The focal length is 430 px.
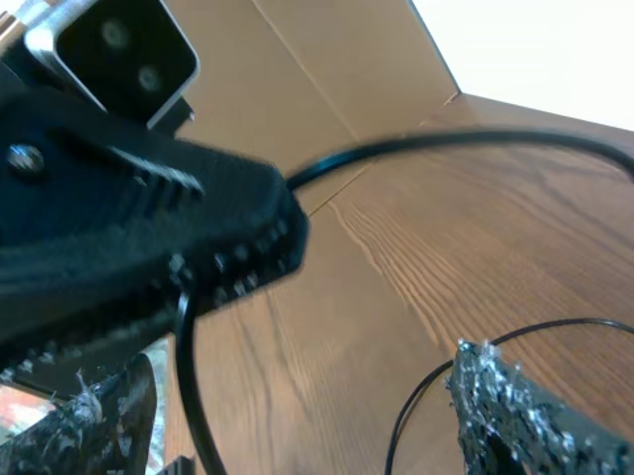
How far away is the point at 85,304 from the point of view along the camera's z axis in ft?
0.261

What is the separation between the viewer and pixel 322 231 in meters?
0.826

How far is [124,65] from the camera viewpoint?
0.140 m

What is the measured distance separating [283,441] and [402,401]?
6.66 inches

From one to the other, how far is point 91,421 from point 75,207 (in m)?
0.048

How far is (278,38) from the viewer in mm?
749

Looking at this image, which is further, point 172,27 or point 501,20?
point 501,20

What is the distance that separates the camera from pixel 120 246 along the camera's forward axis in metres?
0.077

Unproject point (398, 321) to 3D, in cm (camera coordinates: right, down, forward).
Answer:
(10.4, 10.8, 56.3)

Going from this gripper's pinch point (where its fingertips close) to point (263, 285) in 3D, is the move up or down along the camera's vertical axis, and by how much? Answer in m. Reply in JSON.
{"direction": "up", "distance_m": 0.025}

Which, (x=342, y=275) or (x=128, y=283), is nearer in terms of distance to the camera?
(x=128, y=283)

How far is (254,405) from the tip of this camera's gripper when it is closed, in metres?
0.570

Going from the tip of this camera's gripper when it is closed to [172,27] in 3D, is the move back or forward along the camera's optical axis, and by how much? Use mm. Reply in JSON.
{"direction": "forward", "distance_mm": 55}

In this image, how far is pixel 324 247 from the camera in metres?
0.787

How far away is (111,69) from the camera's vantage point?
13.7 centimetres

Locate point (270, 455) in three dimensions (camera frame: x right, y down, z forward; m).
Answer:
(-0.060, 0.277, 0.540)

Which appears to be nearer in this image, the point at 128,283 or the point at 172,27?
the point at 128,283

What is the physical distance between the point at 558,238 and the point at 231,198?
51.5 cm

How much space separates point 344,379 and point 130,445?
0.497 meters

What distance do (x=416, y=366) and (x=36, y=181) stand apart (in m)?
0.475

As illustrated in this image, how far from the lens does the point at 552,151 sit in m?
0.602

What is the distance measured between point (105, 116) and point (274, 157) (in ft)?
2.473

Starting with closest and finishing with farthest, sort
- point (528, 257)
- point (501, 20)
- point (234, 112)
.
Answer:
point (528, 257)
point (501, 20)
point (234, 112)

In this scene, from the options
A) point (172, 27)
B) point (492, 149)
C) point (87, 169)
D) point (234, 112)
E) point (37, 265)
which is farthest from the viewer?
point (234, 112)

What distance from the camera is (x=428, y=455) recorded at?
0.425 meters

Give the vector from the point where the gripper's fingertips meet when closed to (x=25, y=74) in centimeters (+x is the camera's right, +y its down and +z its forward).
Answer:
(-8.6, -8.6, 3.4)

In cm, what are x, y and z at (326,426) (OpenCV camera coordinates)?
(1.1, 22.9, 51.9)
